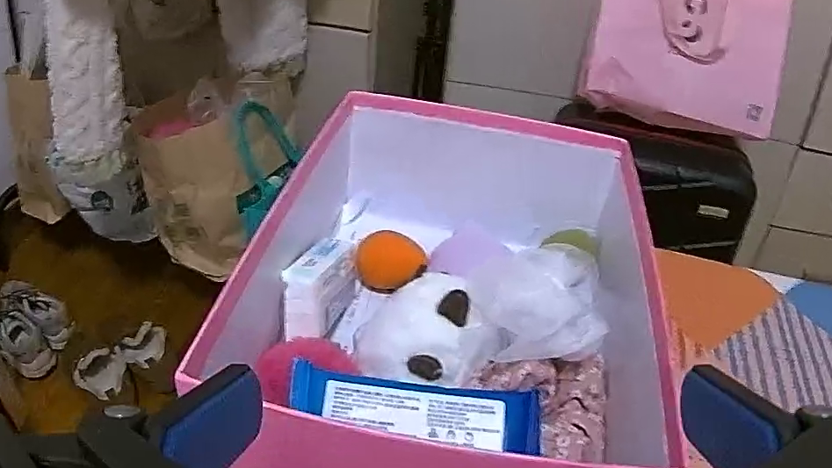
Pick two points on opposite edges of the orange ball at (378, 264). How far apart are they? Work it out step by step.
Actual size ~ 4.5 cm
Opposite edges: (358, 278), (414, 242)
Apparent size = sqrt((414 - 358)**2 + (278 - 242)**2) = 67 px
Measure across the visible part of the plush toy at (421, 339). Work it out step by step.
Actual size ~ 6.0 cm
Opposite edges: (390, 296), (454, 385)
Apparent size = sqrt((454 - 390)**2 + (385 - 296)**2) = 110 px
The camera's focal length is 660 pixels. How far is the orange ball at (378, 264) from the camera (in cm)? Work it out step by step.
Depth = focal length * actual size / apparent size = 660 * 4.5 / 67 = 44.3 cm
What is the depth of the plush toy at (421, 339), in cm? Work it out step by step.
Depth = focal length * actual size / apparent size = 660 * 6.0 / 110 = 36.0 cm
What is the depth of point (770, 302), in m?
0.50
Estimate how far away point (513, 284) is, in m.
0.34
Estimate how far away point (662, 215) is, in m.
1.02
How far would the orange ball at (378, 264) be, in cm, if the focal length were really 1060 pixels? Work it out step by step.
Depth = focal length * actual size / apparent size = 1060 * 4.5 / 67 = 71.2 cm
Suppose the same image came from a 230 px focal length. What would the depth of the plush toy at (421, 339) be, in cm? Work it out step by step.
Depth = focal length * actual size / apparent size = 230 * 6.0 / 110 = 12.5 cm
